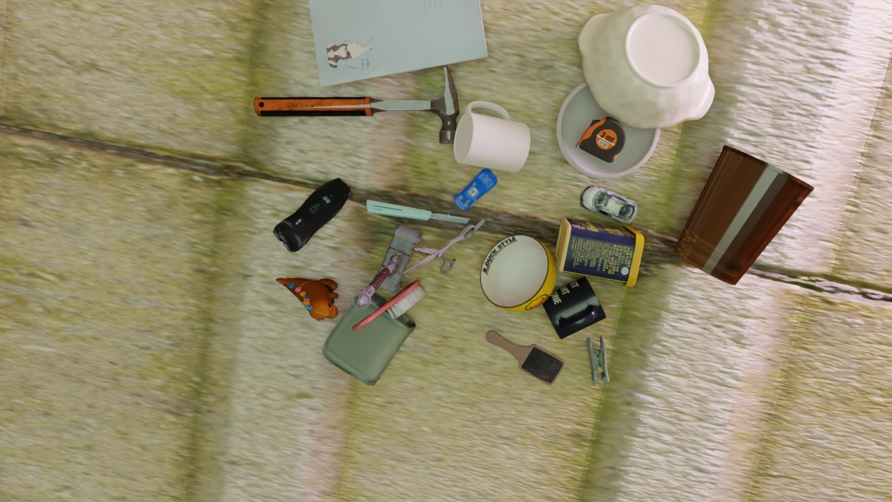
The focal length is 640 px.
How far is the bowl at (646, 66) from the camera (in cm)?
89.5
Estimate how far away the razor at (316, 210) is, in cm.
99.5
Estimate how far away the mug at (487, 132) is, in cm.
94.7
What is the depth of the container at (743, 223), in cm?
92.5
